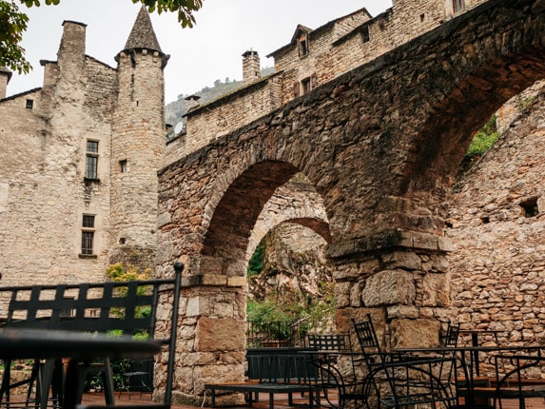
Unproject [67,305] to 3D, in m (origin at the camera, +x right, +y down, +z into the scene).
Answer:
(-0.92, 0.45, 2.61)

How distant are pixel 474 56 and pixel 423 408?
309cm

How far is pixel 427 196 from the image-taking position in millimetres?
5886

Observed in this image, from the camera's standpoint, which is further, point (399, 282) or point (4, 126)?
point (4, 126)

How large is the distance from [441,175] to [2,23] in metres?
5.50

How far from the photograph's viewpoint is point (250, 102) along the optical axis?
961 inches

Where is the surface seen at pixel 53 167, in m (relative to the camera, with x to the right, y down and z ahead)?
(-8.06, -1.35, 21.20)

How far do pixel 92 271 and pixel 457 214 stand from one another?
46.6 feet

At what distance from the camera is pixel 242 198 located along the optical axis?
316 inches

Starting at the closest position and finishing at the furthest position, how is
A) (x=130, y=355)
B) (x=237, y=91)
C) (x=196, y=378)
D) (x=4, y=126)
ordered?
(x=130, y=355), (x=196, y=378), (x=4, y=126), (x=237, y=91)

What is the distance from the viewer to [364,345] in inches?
218

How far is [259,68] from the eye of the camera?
27.6 meters

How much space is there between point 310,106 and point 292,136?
43 cm

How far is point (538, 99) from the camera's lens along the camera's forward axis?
10653 mm

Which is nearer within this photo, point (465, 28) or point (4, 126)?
point (465, 28)

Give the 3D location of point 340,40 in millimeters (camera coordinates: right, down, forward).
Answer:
(2673, -6438, 22902)

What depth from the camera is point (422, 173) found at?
5.79 m

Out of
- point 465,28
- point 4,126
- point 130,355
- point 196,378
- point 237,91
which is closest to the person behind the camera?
point 130,355

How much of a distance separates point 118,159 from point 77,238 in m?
3.37

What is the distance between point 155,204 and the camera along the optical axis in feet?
71.1

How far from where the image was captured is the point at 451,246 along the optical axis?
6016 mm

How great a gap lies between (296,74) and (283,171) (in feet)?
57.4

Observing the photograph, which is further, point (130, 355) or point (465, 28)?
point (465, 28)
